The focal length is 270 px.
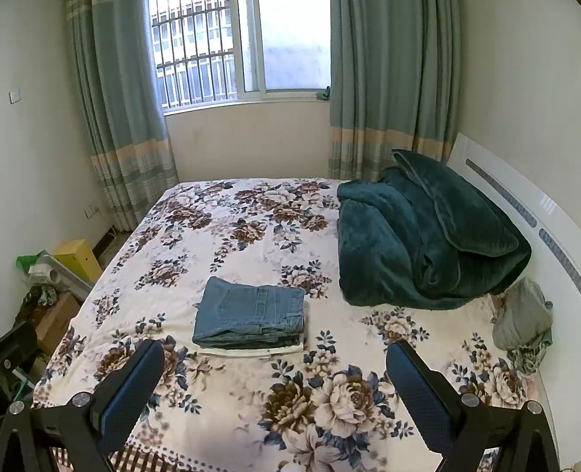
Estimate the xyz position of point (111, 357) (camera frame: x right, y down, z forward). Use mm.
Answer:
(-586, 382, 644)

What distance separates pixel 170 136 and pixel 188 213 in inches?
31.99

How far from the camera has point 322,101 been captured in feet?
5.149

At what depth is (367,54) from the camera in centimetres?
125.6

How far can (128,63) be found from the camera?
1275mm

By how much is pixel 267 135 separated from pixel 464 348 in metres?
1.656

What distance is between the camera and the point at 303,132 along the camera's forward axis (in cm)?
169.3

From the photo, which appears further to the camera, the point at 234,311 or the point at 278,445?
the point at 234,311

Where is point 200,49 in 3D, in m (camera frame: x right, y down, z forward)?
(-0.630, -1.420, 1.522)

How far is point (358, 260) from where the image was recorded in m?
0.846

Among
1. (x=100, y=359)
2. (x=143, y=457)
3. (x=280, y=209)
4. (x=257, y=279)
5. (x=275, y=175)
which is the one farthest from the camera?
(x=275, y=175)

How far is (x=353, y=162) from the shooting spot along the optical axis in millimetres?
1681

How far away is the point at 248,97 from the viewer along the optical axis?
5.476ft

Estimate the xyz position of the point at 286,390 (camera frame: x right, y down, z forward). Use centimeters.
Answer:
(-0.6, 40.7, 60.9)

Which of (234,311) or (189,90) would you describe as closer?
(234,311)

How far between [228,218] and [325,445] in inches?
42.43

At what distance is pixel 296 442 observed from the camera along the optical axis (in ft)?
1.600

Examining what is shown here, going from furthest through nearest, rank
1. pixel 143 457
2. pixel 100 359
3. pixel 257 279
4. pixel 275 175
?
pixel 275 175 > pixel 257 279 > pixel 100 359 > pixel 143 457

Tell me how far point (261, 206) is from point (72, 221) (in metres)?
1.561

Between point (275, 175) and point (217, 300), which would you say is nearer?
point (217, 300)

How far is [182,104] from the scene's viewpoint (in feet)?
5.773

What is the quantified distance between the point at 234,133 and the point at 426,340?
65.97 inches

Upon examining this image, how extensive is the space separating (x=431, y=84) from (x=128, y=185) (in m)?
2.289
